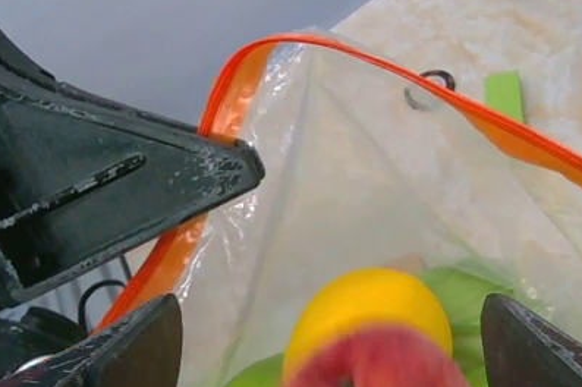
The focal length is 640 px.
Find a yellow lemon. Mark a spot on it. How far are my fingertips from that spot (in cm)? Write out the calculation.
Where the fingertips would meet: at (332, 309), depth: about 14.9 cm
Yellow lemon: at (373, 296), depth: about 25.3 cm
Ahead = object depth - fingertip depth = 25.3 - 14.9 = 10.4 cm
Right of the fingertips: about 1.3 cm
Down from the fingertips: about 1.0 cm
Total distance = sqrt(ahead^2 + right^2 + down^2) = sqrt(10.4^2 + 1.3^2 + 1.0^2) = 10.5 cm
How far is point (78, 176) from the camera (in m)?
0.19
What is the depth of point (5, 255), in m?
0.19
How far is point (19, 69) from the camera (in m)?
0.20
